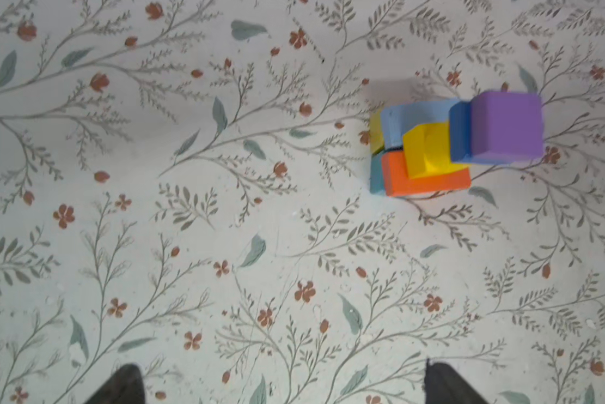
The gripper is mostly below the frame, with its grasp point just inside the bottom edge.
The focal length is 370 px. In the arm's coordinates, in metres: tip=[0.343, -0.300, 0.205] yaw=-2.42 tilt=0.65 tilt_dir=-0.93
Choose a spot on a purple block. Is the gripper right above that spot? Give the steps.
Purple block: pixel (506, 126)
Going straight down, the gripper lands at: (270, 292)
Gap right in the image ≈ 0.111 m
Gap up in the image ≈ 0.087 m
Image right, in the arm's axes = (cos(yaw), sin(yaw)) = (cos(-2.42), sin(-2.42)) = (-0.751, -0.661)
Image up, in the arm's axes = (-sin(yaw), cos(yaw)) = (0.661, -0.751)
Move = gap right * image right + gap up * image up = 0.111 * (-0.751, -0.661) + 0.087 * (0.661, -0.751) = (-0.026, -0.139) m
New position = tip + move = (0.343, -0.300) + (-0.026, -0.139) = (0.317, -0.439) m
Distance to move = sqrt((-0.026)^2 + (-0.139)^2) = 0.141 m
Lined up (within 0.02 m)? 0.141 >= 0.02, so no
